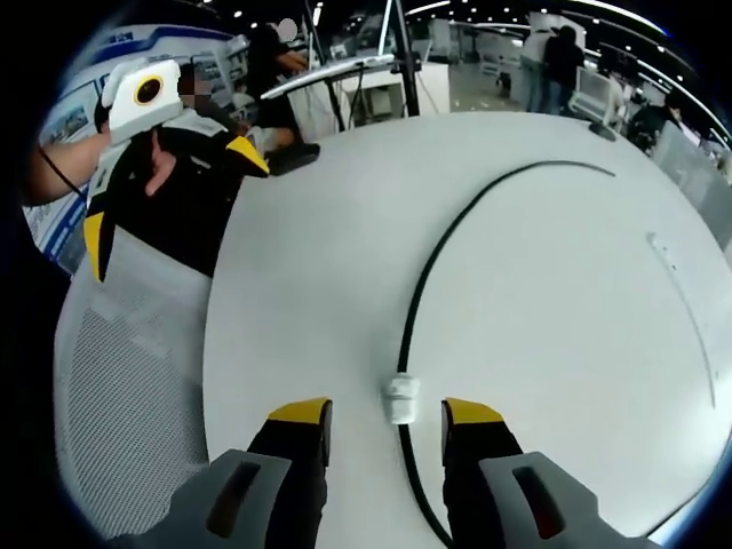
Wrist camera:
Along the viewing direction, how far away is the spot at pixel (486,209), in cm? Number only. 23.2
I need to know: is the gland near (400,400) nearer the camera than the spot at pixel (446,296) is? Yes
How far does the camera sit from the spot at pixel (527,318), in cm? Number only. 16.1
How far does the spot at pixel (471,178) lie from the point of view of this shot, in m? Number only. 0.267
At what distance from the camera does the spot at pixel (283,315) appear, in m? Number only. 0.201
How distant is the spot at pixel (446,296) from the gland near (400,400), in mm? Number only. 87
